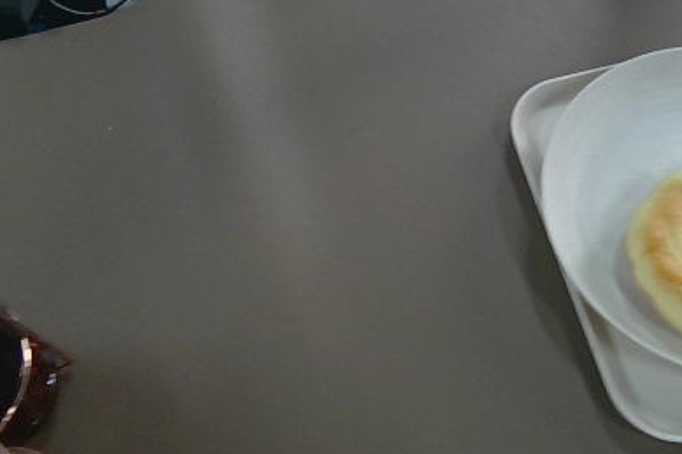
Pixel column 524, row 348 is 0 millimeters above the work surface.
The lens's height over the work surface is 420 millimeters.
